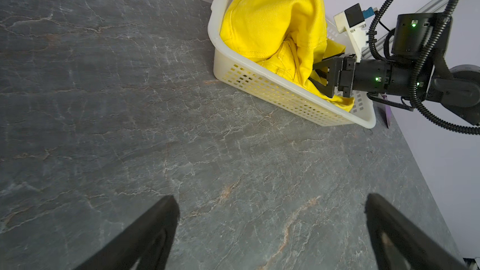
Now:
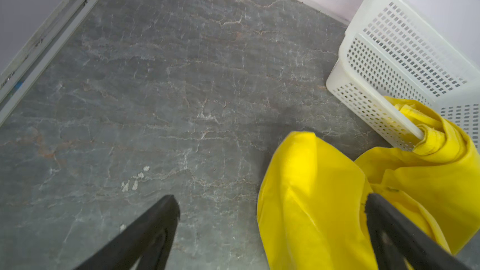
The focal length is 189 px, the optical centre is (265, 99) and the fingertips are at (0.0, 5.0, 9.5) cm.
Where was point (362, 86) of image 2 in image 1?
[245, 64]
